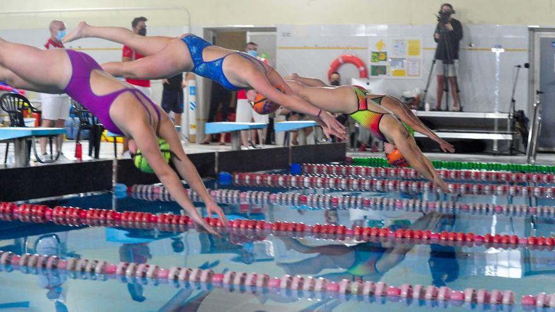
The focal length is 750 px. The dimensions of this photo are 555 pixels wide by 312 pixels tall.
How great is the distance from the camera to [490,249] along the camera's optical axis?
502 cm

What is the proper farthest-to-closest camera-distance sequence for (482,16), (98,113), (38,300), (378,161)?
(482,16) → (378,161) → (98,113) → (38,300)

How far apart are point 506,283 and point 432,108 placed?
10.9 m

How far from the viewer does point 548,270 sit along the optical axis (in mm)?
4355

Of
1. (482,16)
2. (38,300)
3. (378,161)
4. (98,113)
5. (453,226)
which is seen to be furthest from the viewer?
(482,16)

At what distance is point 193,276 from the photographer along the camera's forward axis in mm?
3926

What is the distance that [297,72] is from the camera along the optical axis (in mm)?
15453

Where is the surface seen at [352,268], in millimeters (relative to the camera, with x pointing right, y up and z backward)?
(437, -650, -4344)

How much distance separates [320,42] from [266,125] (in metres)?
5.41

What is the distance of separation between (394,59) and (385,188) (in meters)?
6.89

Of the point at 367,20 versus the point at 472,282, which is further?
the point at 367,20

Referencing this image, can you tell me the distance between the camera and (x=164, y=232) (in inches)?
214

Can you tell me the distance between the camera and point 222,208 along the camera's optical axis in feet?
21.9

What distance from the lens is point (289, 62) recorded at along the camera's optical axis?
607 inches

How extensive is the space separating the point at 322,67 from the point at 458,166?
500cm

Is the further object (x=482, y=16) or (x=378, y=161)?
(x=482, y=16)

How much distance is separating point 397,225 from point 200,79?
33.6ft

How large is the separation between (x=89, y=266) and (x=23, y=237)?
3.97 feet

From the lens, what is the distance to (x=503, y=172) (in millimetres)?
9992

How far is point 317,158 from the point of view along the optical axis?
11719mm

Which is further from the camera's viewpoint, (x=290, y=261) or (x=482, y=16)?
(x=482, y=16)

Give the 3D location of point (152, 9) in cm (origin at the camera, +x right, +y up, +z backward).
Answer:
(-265, 313, -1598)

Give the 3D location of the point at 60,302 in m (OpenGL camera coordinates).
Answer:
(-1.00, -0.68, -3.47)
